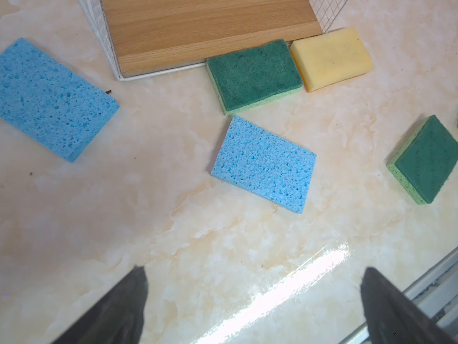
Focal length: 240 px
> Hey, how wide's the loose yellow sponge at (332, 58) in centimeters?
7.3
